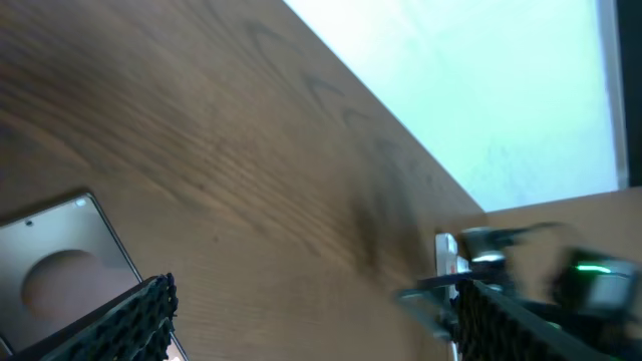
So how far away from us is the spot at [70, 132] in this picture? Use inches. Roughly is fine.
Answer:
10 inches
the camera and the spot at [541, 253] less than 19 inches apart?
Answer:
no
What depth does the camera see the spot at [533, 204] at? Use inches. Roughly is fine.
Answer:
41 inches
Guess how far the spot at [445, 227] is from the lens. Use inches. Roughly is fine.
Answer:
32 inches
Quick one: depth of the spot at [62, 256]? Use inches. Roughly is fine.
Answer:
9 inches
